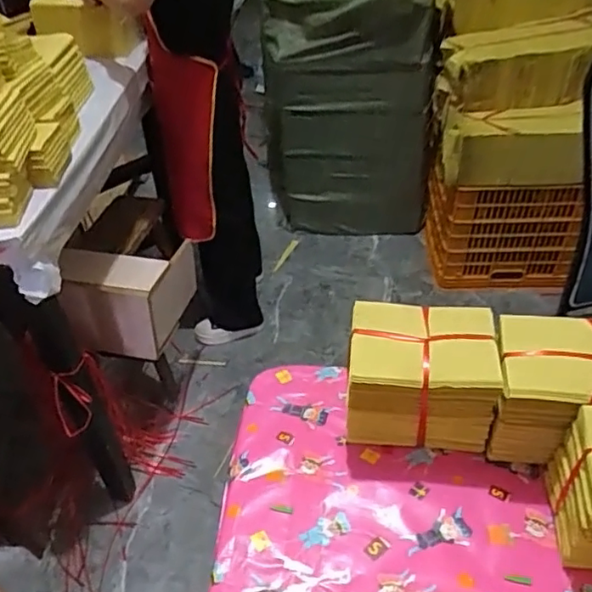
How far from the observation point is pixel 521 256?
1886 millimetres

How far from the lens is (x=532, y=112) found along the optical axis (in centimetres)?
167.1

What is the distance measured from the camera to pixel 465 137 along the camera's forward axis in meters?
1.680

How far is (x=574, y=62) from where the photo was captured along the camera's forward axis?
5.134 ft

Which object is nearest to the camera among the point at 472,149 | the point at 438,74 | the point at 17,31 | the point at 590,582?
the point at 590,582

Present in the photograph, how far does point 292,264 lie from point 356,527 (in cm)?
162.1

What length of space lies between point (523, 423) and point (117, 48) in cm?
142.2

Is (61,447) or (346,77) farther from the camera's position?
(346,77)

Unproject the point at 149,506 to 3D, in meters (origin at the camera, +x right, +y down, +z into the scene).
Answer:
(-0.377, 0.542, 1.454)

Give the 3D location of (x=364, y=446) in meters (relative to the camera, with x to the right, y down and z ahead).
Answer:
(0.083, 0.184, 0.709)

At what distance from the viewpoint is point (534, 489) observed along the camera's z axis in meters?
0.659

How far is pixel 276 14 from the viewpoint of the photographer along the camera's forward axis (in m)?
2.048

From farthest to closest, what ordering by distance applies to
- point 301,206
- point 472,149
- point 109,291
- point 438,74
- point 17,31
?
point 301,206 > point 438,74 > point 472,149 > point 109,291 > point 17,31

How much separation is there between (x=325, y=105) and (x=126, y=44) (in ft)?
2.202

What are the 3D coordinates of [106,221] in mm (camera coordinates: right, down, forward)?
(-536, -203, 1693)

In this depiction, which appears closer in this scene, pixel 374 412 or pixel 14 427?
pixel 374 412

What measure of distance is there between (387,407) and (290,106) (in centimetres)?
161.8

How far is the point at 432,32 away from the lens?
73.47 inches

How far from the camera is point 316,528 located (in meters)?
0.632

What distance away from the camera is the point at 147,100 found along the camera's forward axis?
169.0 centimetres

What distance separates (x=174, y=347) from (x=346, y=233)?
0.769 m

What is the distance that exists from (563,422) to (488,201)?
4.168ft

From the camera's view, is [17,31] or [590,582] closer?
[590,582]
